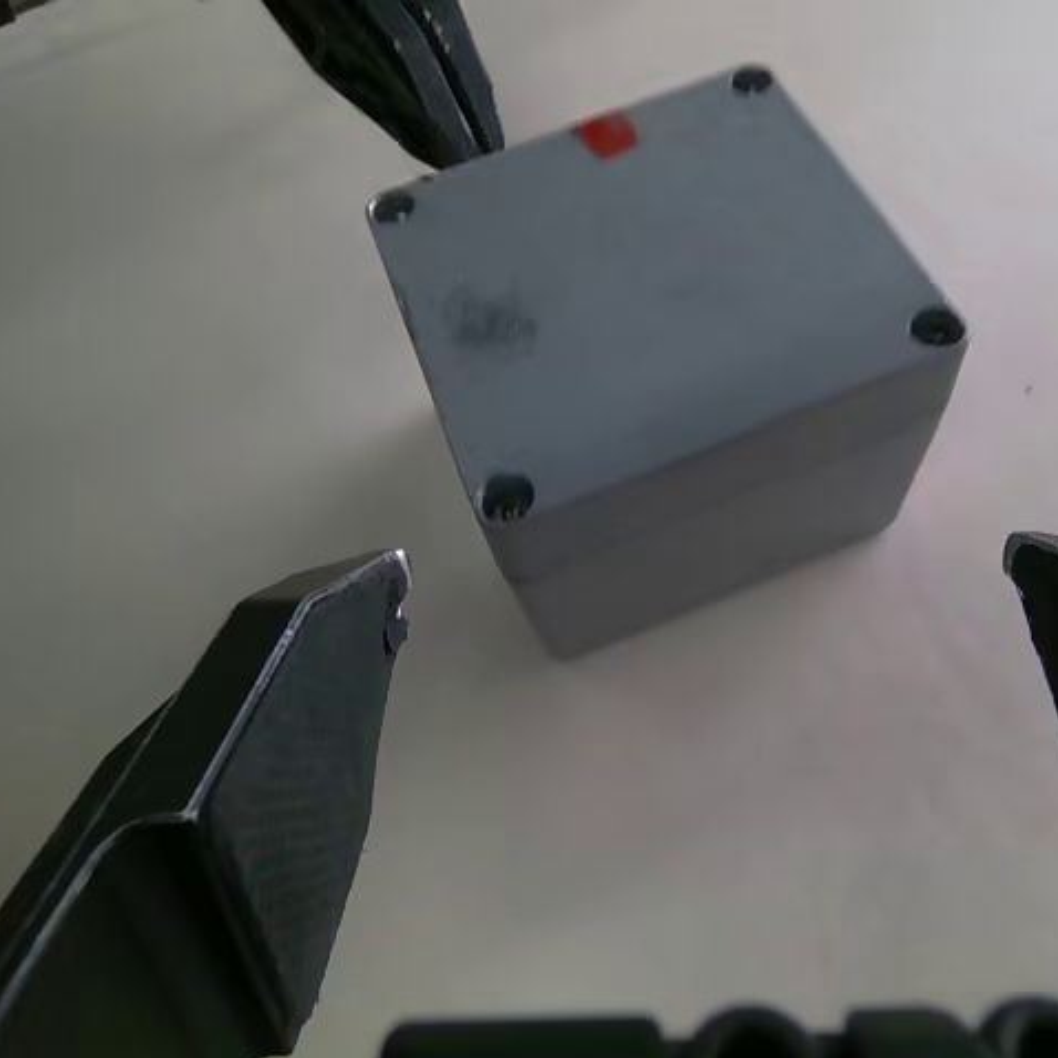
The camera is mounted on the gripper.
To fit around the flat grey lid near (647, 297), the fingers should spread 7.2 cm.
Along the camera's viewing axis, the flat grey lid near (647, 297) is 12.8 cm out.
